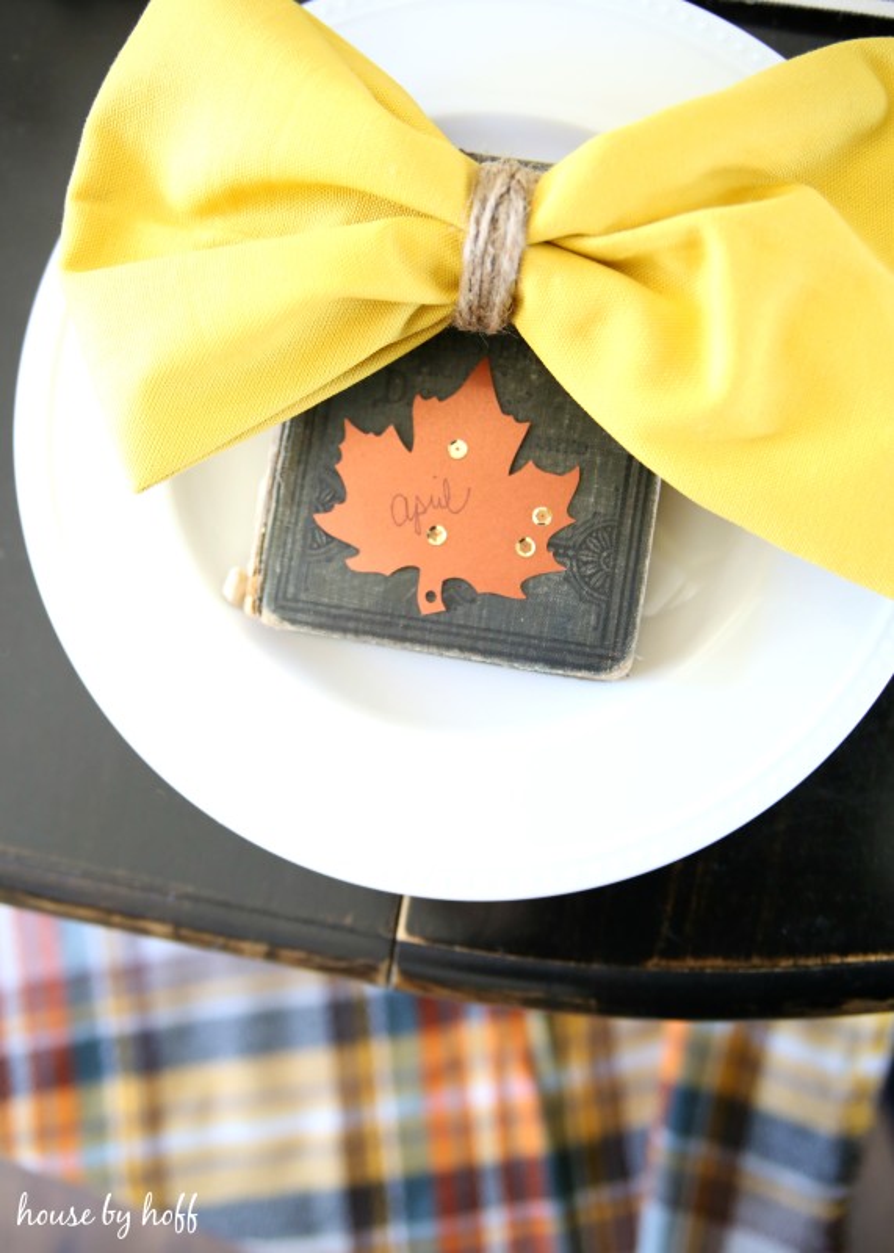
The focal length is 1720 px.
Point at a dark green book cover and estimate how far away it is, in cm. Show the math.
Pixel: (468, 616)
Endpoints: (265, 500), (647, 550)
Size in pixels = sqrt((647 - 265)^2 + (550 - 500)^2) = 385 px
Physical size: about 11.2 cm
Depth = focal length * physical size / size in pixels = 1720 * 11.2 / 385 = 50.0 cm
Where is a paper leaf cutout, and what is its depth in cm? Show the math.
Pixel: (450, 497)
Endpoints: (315, 516), (565, 506)
Size in pixels = sqrt((565 - 315)^2 + (516 - 506)^2) = 250 px
Physical size: about 7.3 cm
Depth = focal length * physical size / size in pixels = 1720 * 7.3 / 250 = 50.2 cm
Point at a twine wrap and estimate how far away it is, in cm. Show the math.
Pixel: (493, 245)
Endpoints: (479, 331), (509, 157)
Size in pixels = sqrt((509 - 479)^2 + (331 - 157)^2) = 177 px
Physical size: about 4.7 cm
Depth = focal length * physical size / size in pixels = 1720 * 4.7 / 177 = 45.7 cm
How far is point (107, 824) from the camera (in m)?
0.57
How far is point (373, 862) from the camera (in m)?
0.51
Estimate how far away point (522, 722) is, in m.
0.52
